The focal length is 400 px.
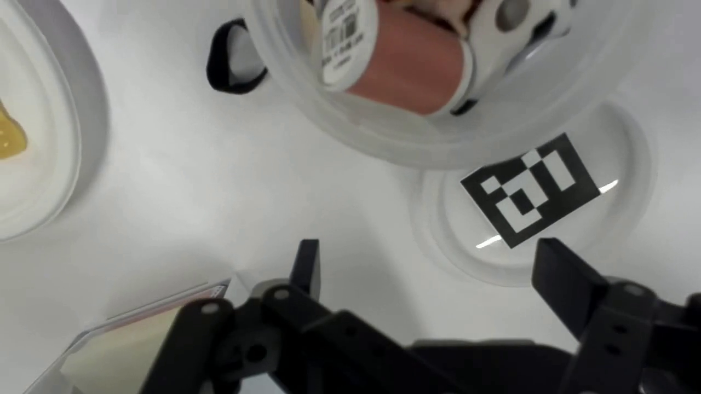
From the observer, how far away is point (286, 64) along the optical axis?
111 mm

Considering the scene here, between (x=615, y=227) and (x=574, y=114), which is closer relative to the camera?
(x=574, y=114)

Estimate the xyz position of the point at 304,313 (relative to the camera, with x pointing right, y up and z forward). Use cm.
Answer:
(-1.3, -2.9, 10.4)

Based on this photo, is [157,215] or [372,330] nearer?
[372,330]

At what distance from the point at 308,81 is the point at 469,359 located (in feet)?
0.272

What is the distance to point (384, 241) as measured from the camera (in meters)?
0.232

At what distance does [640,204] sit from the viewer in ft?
0.726

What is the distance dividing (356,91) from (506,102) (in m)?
0.047

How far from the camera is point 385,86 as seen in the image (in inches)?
4.49

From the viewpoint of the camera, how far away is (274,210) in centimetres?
22.2

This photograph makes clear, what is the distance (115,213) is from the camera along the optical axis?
22.3 centimetres

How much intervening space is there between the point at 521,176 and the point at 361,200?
86 mm

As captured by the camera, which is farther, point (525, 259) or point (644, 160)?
point (525, 259)

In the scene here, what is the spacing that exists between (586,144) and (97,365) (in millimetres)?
278

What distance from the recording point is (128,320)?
0.817ft

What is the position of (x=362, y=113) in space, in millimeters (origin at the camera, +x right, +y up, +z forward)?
(3, 26, 120)

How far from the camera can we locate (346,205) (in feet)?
0.725

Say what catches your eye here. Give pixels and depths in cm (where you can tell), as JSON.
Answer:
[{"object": "counter", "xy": [246, 181], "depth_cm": 21.4}, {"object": "clear bowl", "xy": [427, 152]}, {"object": "lid", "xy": [534, 206], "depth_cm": 22.1}]
